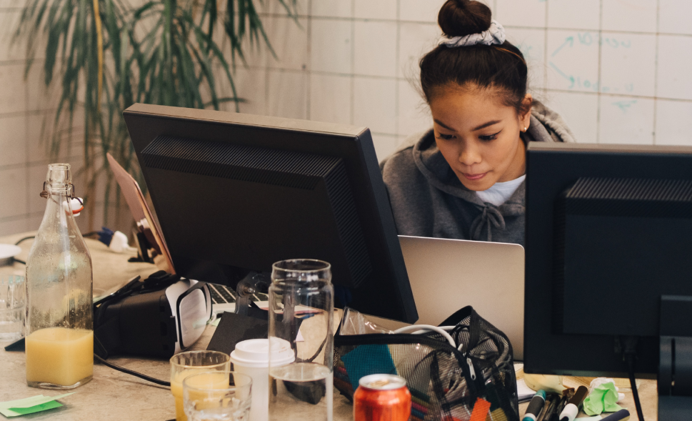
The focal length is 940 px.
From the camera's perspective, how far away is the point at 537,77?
2.87 meters

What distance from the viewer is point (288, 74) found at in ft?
11.4

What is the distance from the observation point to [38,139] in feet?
11.8

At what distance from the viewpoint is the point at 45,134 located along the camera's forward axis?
11.9 feet

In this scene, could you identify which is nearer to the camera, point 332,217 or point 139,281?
point 332,217

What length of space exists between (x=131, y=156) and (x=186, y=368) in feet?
7.31

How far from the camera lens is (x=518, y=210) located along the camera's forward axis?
2.06 metres

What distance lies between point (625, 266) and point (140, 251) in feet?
4.44

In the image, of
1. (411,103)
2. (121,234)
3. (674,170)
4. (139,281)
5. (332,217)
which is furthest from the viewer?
(411,103)

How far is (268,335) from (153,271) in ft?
2.51

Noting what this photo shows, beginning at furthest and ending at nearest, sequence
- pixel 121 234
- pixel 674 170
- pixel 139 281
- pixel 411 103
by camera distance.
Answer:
1. pixel 411 103
2. pixel 121 234
3. pixel 139 281
4. pixel 674 170

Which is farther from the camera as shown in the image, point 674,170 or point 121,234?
point 121,234

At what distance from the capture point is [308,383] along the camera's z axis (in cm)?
124

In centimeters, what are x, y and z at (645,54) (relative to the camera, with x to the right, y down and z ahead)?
(88, -46, 269)

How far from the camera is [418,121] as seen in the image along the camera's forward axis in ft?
10.3

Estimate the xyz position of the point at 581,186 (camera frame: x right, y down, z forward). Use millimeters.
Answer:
(295, -30, 1152)

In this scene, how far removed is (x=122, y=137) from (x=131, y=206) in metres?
1.48

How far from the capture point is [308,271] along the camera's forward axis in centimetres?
128

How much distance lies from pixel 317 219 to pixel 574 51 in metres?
1.68

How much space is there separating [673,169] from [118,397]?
886 mm

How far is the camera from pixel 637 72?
2714 mm

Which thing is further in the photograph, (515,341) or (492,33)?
(492,33)

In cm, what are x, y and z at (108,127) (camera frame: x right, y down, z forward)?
(-83, -29, 339)
